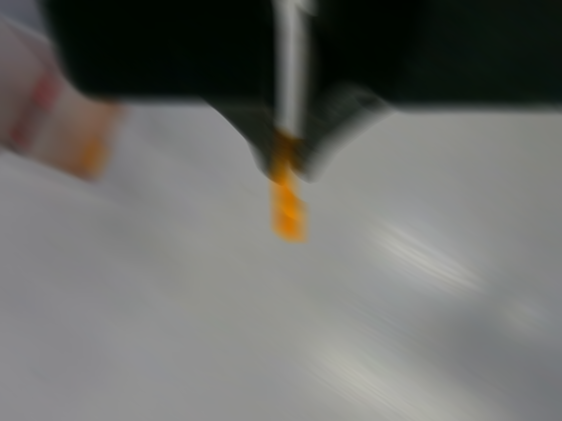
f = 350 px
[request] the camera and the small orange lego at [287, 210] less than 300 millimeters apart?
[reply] Yep.
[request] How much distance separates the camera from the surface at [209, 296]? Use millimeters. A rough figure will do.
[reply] 322 millimeters, roughly.
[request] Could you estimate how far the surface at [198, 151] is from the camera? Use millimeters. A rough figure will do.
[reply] 350 millimeters or so.
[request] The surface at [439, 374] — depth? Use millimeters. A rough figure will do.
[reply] The surface at [439, 374] sits about 313 millimeters away.
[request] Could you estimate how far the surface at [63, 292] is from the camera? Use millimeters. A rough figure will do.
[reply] About 318 millimeters from the camera.
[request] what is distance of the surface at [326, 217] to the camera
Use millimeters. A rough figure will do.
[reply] Roughly 340 millimeters.
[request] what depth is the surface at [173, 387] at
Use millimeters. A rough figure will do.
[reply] That's 304 millimeters.
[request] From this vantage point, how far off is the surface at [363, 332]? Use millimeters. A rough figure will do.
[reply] Looks like 319 millimeters.
